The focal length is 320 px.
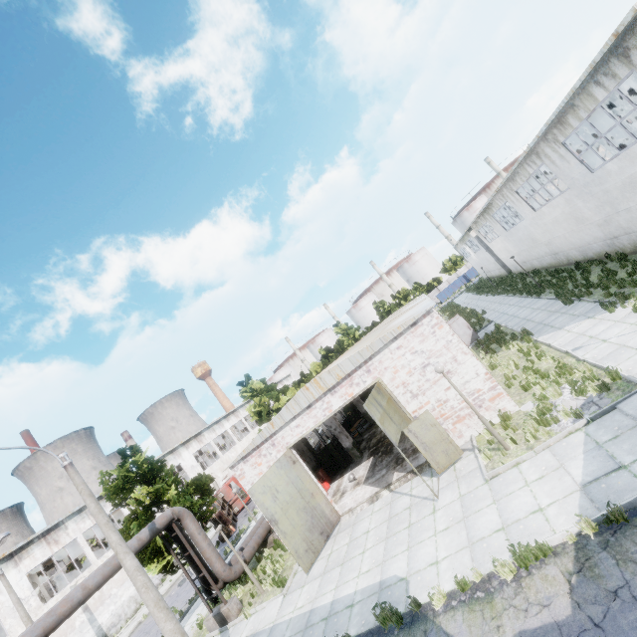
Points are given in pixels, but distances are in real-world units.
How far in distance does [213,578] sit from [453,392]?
46.0ft

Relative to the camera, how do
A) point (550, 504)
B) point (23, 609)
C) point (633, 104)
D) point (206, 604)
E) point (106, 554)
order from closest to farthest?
point (550, 504) < point (633, 104) < point (206, 604) < point (23, 609) < point (106, 554)

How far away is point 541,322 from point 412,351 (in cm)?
1038

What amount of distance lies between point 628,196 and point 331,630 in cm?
2071

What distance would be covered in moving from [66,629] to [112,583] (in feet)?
12.3

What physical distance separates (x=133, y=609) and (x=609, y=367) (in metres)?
37.2

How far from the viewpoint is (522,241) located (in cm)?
2920

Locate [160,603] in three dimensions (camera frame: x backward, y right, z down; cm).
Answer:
(-937, -464, 839)

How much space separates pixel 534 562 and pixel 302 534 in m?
9.21

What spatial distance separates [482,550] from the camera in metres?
7.73

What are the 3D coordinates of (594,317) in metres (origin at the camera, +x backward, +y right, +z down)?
(-14.22, 12.33, -0.07)

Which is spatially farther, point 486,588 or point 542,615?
point 486,588

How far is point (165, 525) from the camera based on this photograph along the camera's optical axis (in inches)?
551

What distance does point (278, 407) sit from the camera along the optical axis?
28.8 meters

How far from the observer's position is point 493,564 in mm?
6934

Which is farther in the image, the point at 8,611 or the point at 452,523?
the point at 8,611

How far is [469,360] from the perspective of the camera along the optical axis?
12.4m

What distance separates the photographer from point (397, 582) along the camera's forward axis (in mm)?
8789

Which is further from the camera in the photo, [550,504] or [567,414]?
[567,414]

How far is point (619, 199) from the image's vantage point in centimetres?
1518

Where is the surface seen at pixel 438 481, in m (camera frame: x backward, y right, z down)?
(-11.41, 4.30, 5.83)

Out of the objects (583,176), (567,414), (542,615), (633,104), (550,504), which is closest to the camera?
(542,615)

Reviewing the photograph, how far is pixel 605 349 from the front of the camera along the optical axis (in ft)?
37.4
